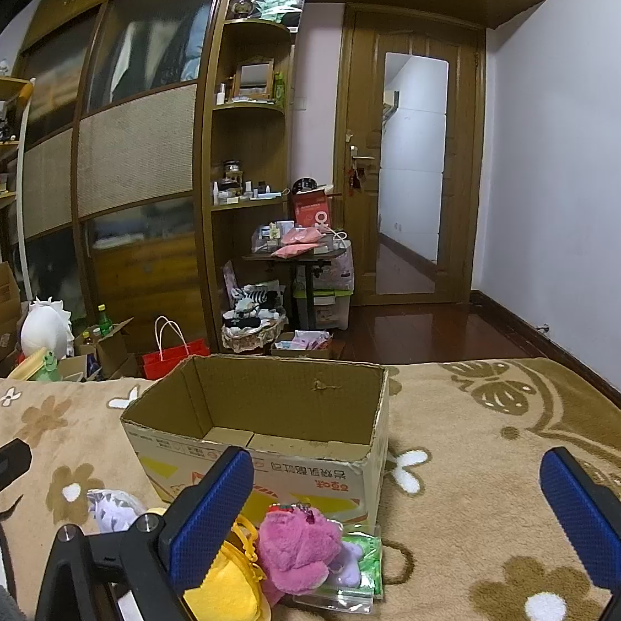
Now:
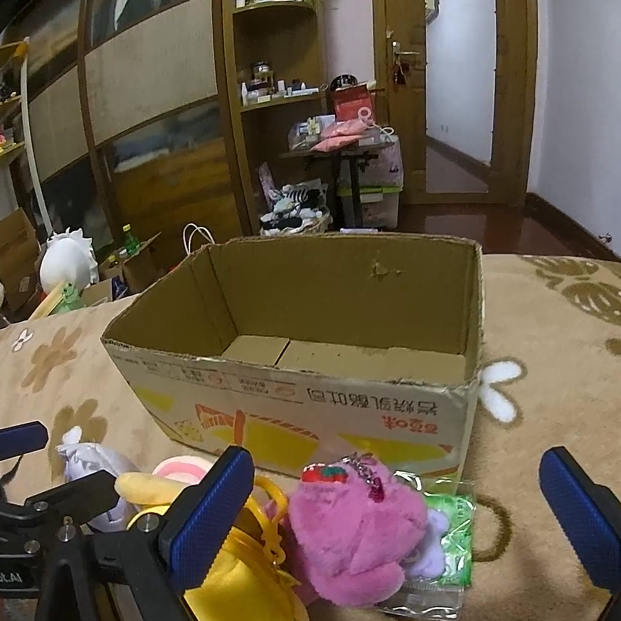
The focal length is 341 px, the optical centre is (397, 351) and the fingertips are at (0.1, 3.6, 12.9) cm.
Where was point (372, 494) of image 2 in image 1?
[308, 519]
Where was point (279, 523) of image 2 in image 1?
[255, 540]
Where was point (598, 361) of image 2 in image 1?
[493, 445]
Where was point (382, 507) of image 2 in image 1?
[313, 527]
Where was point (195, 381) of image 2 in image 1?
[197, 456]
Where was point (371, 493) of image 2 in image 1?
[307, 519]
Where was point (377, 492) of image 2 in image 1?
[310, 518]
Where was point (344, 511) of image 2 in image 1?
[292, 527]
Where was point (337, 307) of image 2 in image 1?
[290, 411]
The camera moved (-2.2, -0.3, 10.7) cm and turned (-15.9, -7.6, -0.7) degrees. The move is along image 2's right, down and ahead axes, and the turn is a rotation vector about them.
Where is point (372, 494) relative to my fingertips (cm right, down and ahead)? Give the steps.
Same point in image 1: (308, 519)
Lens distortion: too large to triangulate
Depth ~ 11.7 cm
Right of the camera ~ -0.9 cm
Down from the camera ~ 5.3 cm
Offset = (right, down, depth) - fingertips = (-0.9, 5.3, 11.7) - (0.1, 3.6, 12.9) = (-1.0, 1.7, -1.2) cm
Would closing now pinch that exact spot? maybe
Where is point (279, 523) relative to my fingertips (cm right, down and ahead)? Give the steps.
Same point in image 1: (255, 540)
Lens distortion: too large to triangulate
Depth ~ 12.5 cm
Right of the camera ~ -5.0 cm
Down from the camera ~ 7.3 cm
Offset = (right, down, depth) - fingertips = (-5.0, 7.3, 12.5) - (0.1, 3.6, 12.9) = (-5.1, 3.7, -0.4) cm
Would closing now pinch that exact spot? no
